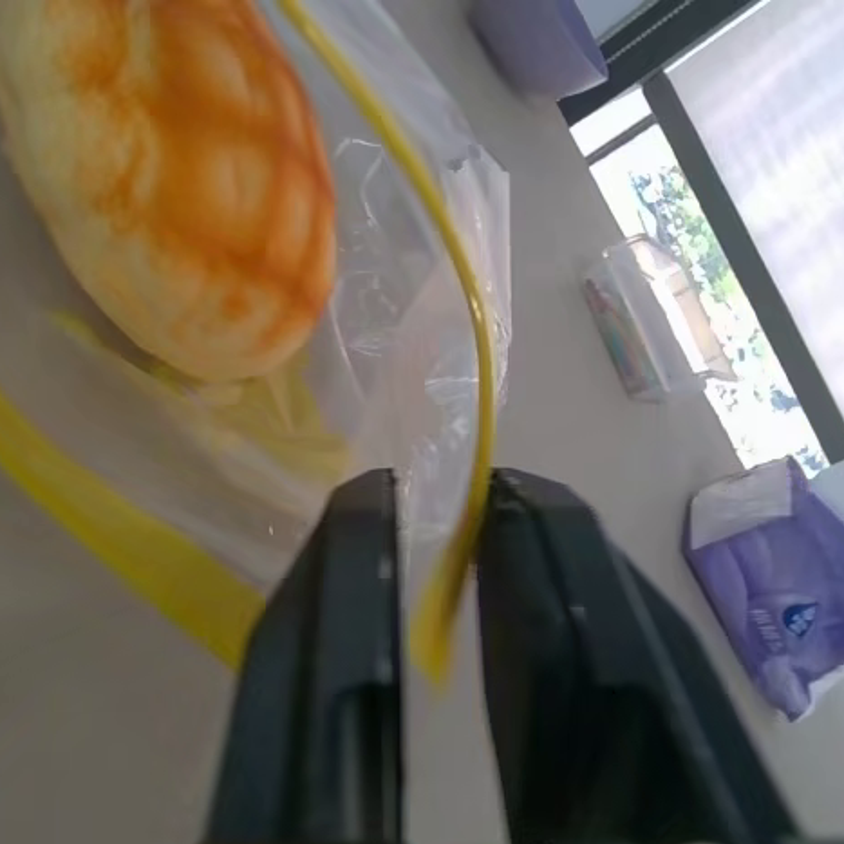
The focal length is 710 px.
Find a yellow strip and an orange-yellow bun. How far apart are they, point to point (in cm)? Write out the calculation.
Yellow strip: pixel (443, 600), depth ≈ 9.9 cm
Orange-yellow bun: pixel (161, 131), depth ≈ 11.9 cm
Offset in the image plane ≈ 8.8 cm
Depth offset = 11.9 - 9.9 = 2.0 cm
Distance = √(offset in the image plane² + depth offset²) = √(8.8² + 2.0²) = 9.0 cm
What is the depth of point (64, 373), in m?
0.129
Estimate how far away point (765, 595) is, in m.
0.367
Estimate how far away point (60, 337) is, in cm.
13.2
